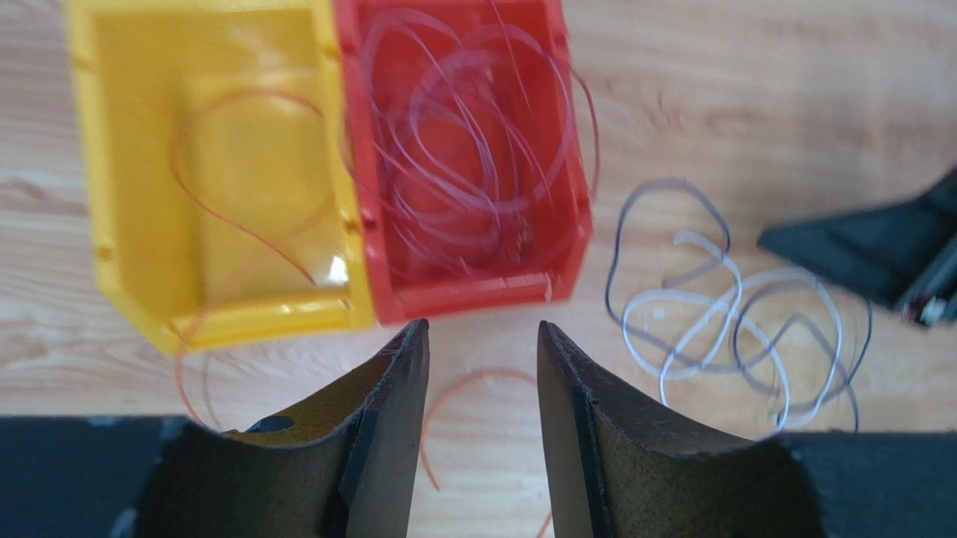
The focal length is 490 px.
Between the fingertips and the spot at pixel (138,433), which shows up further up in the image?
the fingertips
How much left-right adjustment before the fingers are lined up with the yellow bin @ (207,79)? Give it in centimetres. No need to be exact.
18 centimetres left
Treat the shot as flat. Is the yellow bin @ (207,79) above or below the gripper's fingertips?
above
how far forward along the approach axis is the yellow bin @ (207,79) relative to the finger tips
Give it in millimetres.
204 millimetres
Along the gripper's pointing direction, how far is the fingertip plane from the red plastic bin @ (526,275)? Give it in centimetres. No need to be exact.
10 centimetres
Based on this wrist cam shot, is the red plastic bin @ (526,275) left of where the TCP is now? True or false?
false
